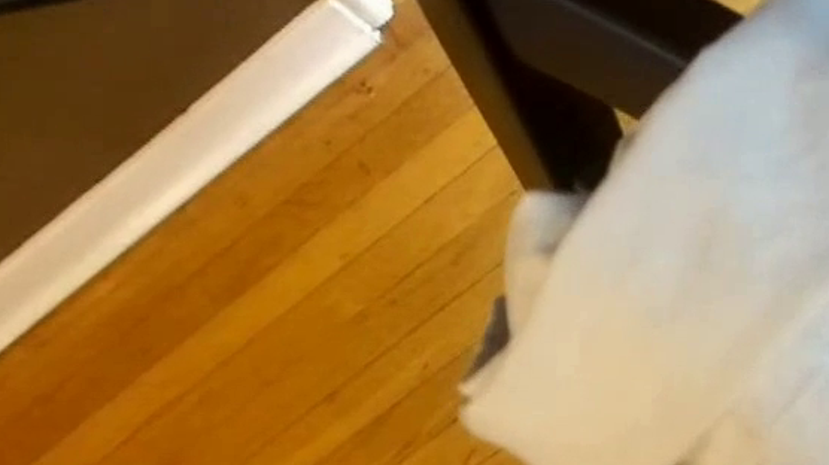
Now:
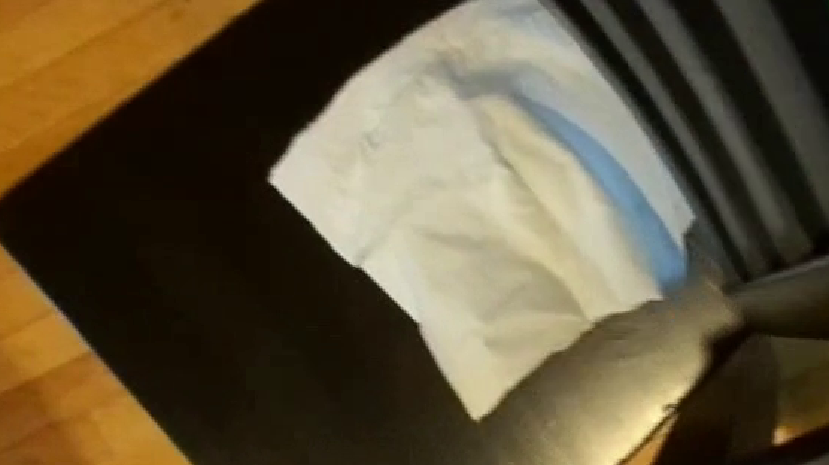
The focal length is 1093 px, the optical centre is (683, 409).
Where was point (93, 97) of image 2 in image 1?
out of view
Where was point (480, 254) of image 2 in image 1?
out of view
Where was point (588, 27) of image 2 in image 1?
out of view
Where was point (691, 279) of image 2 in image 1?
out of view
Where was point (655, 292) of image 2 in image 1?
out of view
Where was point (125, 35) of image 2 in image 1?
out of view
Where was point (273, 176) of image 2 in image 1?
out of view
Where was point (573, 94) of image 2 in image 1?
out of view
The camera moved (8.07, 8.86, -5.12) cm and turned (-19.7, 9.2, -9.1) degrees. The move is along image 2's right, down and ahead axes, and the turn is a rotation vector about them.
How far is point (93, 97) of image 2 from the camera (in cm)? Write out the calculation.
In image 1: out of view, so can't triangulate
Depth ~ 129.0 cm
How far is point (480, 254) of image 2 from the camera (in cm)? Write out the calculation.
In image 1: out of view, so can't triangulate
Depth ~ 77.7 cm
